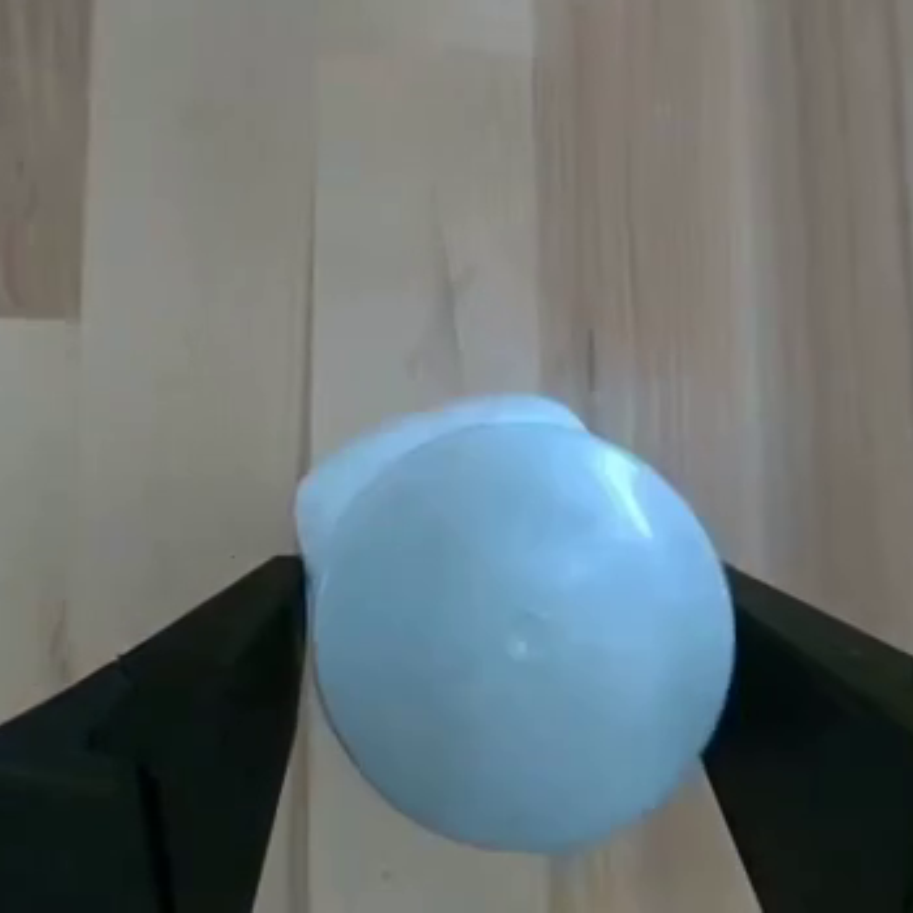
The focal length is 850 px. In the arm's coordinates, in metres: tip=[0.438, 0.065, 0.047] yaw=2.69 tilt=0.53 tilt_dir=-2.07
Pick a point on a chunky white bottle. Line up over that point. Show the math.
Chunky white bottle: at (520, 614)
Going straight down, the gripper lands at: (494, 595)
Gap right in the picture ≈ -0.001 m
Gap up in the picture ≈ -0.002 m
Picture right, in the arm's axes = (cos(yaw), sin(yaw)) = (cos(2.69), sin(2.69)) = (-0.900, 0.436)
Picture up, in the arm's axes = (-sin(yaw), cos(yaw)) = (-0.436, -0.900)
Move = gap right × picture right + gap up × picture up = -0.001 × (-0.900, 0.436) + (-0.002) × (-0.436, -0.900) = (0.002, 0.001) m
New position = tip + move = (0.438, 0.065) + (0.002, 0.001) = (0.440, 0.066) m
Distance to move = √(0.002² + 0.001²) = 0.002 m
Lined up before the move (within 0.02 m)? 0.002 < 0.02, so yes
